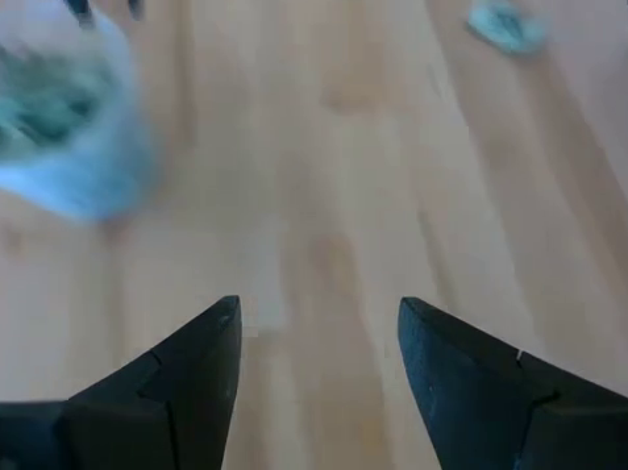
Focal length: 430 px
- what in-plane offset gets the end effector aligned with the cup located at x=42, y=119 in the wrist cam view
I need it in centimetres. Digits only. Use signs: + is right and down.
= (-12.8, -4.1)
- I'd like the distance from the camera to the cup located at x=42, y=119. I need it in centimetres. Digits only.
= 20.7
